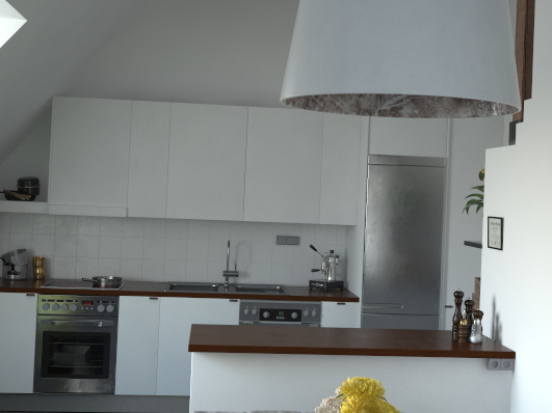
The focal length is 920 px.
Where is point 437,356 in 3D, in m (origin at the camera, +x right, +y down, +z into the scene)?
(0.83, 0.77, 4.72)

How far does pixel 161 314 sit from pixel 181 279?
78 centimetres

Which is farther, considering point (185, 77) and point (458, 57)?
point (185, 77)

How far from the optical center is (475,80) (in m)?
2.36

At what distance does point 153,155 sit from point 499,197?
3057mm

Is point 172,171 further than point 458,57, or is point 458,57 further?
point 172,171

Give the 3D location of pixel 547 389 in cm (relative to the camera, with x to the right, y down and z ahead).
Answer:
(127, 86, 429)

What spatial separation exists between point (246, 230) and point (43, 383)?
6.57 feet

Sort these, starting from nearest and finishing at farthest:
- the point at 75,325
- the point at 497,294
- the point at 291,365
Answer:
the point at 291,365
the point at 497,294
the point at 75,325

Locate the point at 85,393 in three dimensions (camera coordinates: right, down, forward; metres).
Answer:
(-1.40, 1.38, 6.92)

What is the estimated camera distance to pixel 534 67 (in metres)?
4.60

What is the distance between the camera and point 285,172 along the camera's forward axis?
728cm

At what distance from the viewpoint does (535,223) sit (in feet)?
14.8

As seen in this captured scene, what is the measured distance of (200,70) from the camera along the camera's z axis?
25.2 feet

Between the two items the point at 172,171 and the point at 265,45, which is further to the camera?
the point at 265,45

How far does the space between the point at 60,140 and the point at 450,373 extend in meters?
3.75

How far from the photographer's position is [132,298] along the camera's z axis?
22.7 ft

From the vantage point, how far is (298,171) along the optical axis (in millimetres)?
7282

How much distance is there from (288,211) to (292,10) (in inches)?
68.7

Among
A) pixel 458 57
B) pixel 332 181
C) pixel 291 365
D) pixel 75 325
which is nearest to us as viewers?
pixel 458 57

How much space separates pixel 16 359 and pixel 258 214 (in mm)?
2086

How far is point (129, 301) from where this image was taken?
22.7ft

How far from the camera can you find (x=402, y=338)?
5.05m
